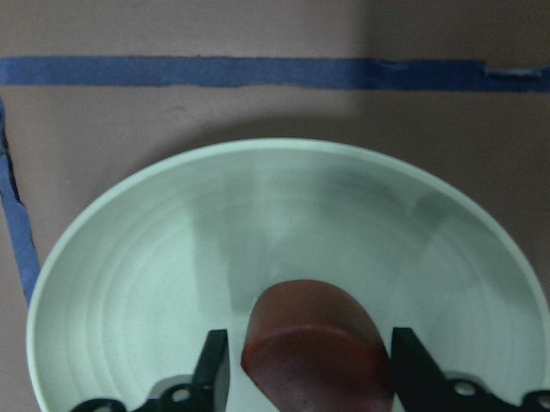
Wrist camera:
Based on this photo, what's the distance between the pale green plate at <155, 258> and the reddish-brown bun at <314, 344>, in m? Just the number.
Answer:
0.072
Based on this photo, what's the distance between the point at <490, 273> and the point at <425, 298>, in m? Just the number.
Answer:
0.027
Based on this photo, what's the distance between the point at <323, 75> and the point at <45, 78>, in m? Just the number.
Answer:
0.098
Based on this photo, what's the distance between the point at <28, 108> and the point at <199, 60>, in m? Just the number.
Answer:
0.066
